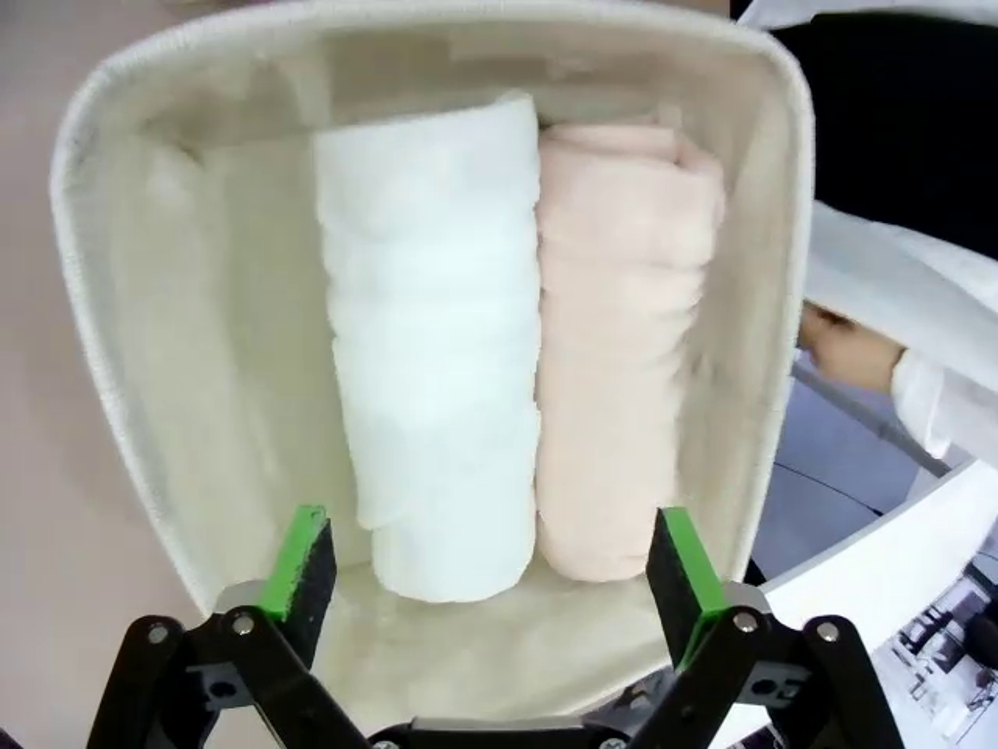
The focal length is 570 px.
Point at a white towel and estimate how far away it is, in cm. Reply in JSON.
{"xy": [424, 198], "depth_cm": 15.4}
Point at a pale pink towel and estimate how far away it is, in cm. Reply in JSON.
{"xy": [632, 195], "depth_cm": 17.9}
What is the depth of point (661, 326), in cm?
20.2
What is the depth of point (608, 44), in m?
0.145
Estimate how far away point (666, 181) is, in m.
0.177
